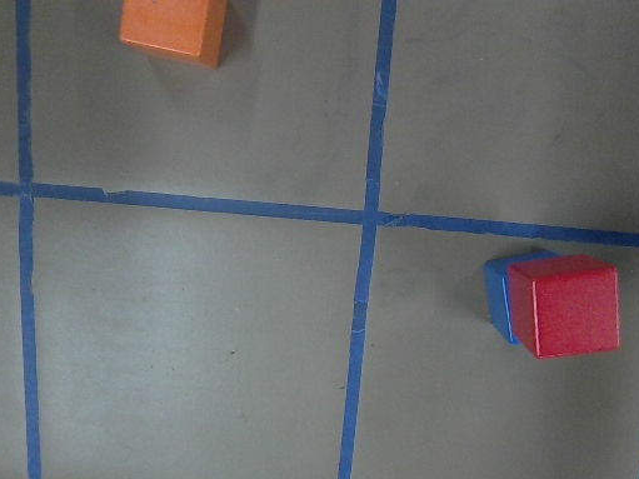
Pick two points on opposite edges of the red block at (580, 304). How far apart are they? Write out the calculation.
Physical size ~ 6.1 cm
Edges: (512, 310), (618, 301)
Size in pixels = sqrt((618 - 512)**2 + (310 - 301)**2) = 106 px
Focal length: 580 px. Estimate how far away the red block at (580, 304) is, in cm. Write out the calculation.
Depth = focal length * physical size / size in pixels = 580 * 6.1 / 106 = 33.4 cm
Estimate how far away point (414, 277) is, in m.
0.426
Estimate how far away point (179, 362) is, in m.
0.442
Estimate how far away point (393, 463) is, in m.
0.460
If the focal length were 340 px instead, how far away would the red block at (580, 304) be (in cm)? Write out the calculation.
Depth = focal length * physical size / size in pixels = 340 * 6.1 / 106 = 19.6 cm
